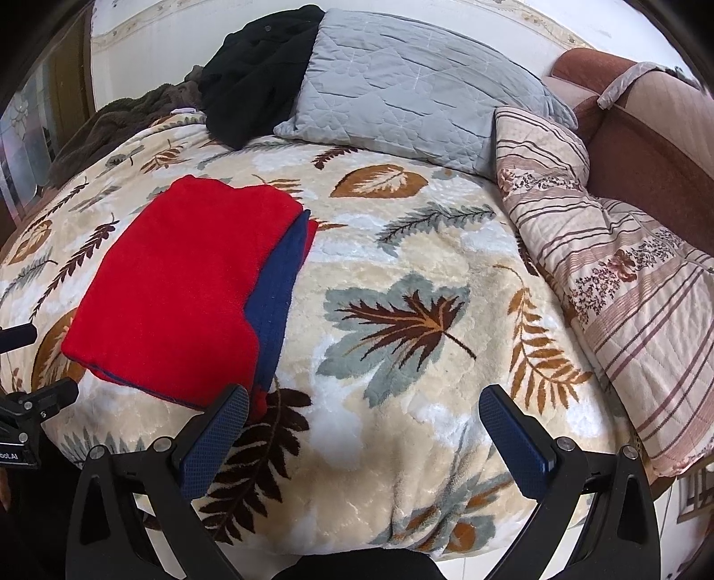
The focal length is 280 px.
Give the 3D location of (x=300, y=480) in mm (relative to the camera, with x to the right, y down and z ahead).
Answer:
(-42, 120, 158)

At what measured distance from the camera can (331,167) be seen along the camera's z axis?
1.363 feet

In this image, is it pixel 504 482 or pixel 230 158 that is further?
pixel 230 158

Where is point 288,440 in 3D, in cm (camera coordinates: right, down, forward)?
(-5.1, 9.4, 17.0)

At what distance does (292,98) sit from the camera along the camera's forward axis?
1.453ft

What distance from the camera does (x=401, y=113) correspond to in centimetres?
42.4

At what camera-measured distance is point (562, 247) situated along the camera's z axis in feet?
0.959

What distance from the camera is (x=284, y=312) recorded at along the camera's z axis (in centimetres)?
20.9

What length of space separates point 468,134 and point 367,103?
0.205 meters

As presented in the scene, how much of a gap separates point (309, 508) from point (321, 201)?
1.141ft

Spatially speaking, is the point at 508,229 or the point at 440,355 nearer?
the point at 440,355

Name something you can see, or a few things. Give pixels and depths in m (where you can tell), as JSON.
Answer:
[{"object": "striped floral quilt", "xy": [625, 286]}, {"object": "blanket", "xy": [401, 379], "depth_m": 0.203}, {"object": "brown sofa", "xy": [646, 134]}]

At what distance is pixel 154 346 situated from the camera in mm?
145

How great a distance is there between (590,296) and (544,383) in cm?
12.7

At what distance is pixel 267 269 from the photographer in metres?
0.211

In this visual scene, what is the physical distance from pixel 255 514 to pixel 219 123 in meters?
0.656

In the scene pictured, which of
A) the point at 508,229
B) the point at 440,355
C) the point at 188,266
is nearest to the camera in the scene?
the point at 188,266

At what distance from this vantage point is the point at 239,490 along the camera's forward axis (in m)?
0.146
